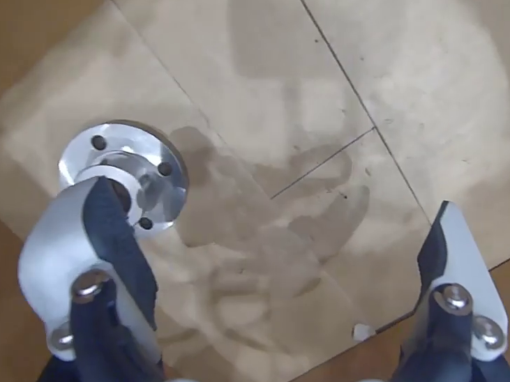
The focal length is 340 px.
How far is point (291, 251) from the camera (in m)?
0.18
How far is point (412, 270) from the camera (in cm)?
18.9
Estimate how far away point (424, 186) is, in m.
0.17
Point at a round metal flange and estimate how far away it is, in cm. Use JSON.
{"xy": [144, 169], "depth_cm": 14.2}
